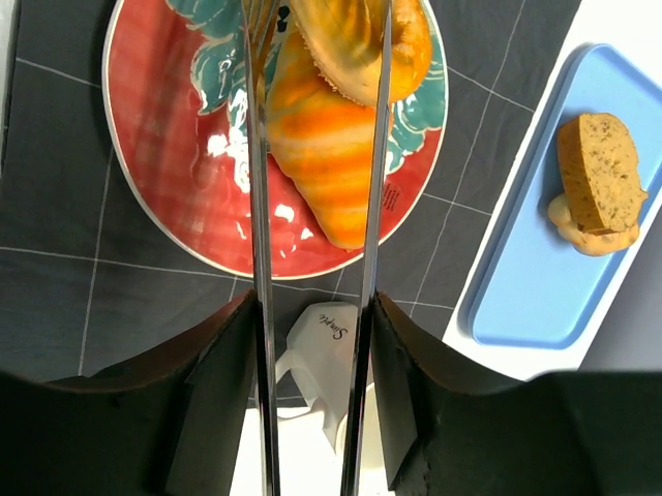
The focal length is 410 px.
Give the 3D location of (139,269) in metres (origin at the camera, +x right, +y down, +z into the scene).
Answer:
(-0.121, 0.009, 0.255)

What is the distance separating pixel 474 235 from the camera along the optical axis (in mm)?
378

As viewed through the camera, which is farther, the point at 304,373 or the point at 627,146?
the point at 627,146

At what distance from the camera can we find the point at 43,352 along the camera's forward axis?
246 mm

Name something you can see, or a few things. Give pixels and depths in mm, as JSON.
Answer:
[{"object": "white cup", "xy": [326, 351], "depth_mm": 268}, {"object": "bread", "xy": [326, 155], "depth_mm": 235}, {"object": "plate", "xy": [166, 134], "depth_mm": 223}]

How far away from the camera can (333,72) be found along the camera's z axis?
19.4 centimetres

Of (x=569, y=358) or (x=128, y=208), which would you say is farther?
(x=569, y=358)

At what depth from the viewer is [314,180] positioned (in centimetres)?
24.7

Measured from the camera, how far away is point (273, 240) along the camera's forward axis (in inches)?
10.83

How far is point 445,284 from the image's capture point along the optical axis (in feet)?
1.264

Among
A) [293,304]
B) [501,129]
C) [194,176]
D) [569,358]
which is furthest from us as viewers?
[569,358]

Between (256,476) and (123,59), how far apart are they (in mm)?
341

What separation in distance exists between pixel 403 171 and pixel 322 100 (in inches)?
3.92

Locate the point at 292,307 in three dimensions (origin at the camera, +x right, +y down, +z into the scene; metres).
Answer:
(-0.030, 0.041, 0.315)

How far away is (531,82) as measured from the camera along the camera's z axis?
0.344m

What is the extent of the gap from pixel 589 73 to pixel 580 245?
0.529 feet

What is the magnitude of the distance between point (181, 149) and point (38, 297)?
0.121 meters

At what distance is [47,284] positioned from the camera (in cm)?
23.4
